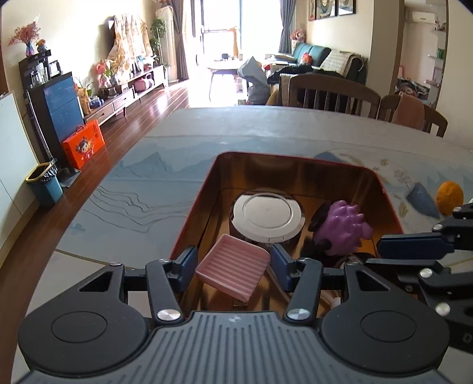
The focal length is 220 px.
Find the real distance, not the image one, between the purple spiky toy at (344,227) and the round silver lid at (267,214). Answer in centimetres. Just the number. 7.5
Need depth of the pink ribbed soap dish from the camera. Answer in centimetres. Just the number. 15.0
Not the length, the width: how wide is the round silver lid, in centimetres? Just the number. 7.1
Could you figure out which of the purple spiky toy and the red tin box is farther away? red tin box
